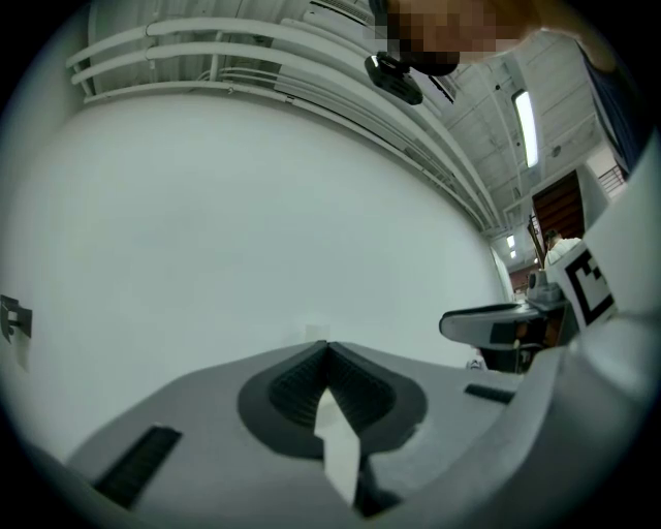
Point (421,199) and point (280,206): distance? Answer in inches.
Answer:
46.7
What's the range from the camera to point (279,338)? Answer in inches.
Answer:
15.9
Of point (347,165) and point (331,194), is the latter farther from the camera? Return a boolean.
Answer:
false
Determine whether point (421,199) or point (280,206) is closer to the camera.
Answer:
point (280,206)
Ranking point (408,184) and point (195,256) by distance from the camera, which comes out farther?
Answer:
point (408,184)
